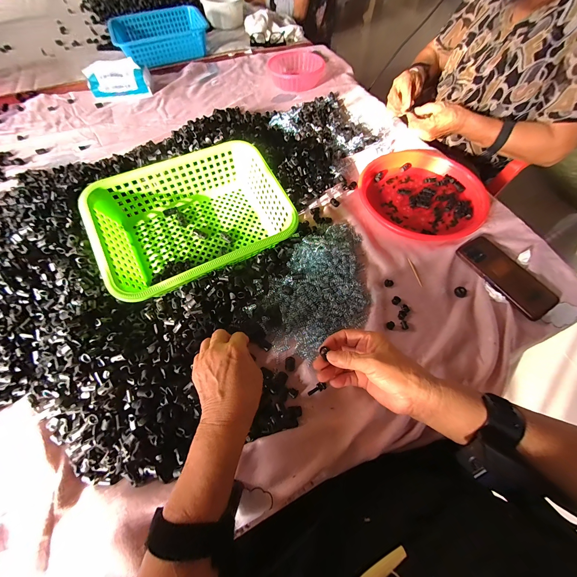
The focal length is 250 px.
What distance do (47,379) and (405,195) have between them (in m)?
0.699

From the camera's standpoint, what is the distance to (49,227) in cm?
40.3

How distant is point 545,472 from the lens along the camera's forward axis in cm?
24.9

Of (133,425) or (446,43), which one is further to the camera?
(446,43)

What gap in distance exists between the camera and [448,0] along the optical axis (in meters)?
0.652

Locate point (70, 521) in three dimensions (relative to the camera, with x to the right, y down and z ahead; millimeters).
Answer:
(-255, 272, 289)

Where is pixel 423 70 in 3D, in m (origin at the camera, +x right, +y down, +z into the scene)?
(0.365, -0.591, 0.671)

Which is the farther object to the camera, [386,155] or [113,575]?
[386,155]

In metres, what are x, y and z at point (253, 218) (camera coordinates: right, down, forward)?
(-0.069, -0.139, 0.487)

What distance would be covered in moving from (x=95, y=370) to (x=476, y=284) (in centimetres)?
61.3

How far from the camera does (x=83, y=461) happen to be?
315mm

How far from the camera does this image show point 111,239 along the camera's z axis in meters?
0.393

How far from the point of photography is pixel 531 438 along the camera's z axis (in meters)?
0.251

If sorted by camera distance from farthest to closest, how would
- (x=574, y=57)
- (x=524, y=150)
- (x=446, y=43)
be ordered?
(x=446, y=43), (x=524, y=150), (x=574, y=57)

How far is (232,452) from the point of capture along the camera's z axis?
0.247m

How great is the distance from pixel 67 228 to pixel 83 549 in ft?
1.420

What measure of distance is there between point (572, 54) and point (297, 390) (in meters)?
0.819

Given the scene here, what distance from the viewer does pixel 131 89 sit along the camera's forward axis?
0.718 meters

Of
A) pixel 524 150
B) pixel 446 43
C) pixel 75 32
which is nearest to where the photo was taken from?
pixel 524 150

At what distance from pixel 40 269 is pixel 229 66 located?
2.880 ft

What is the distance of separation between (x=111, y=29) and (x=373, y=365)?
4.102 feet

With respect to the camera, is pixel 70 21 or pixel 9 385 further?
pixel 70 21

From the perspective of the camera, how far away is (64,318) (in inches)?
14.51
